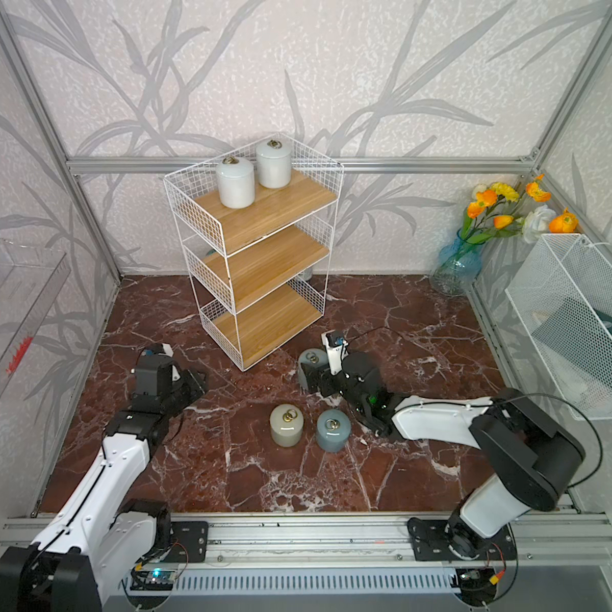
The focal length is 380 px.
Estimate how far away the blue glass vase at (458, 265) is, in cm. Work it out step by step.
Edges: (443, 294), (472, 236)
Physical size ≈ 19.9 cm
Size in pixels = sqrt((472 - 443)^2 + (294 - 236)^2) = 65 px
Distance = focal length * physical size / size in pixels = 380 * 19.9 / 65 = 116.3 cm
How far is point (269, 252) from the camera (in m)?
0.937
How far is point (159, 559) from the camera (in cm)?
71.5
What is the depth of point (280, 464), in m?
0.854
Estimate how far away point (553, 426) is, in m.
0.484
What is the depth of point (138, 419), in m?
0.601
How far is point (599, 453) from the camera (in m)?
0.454
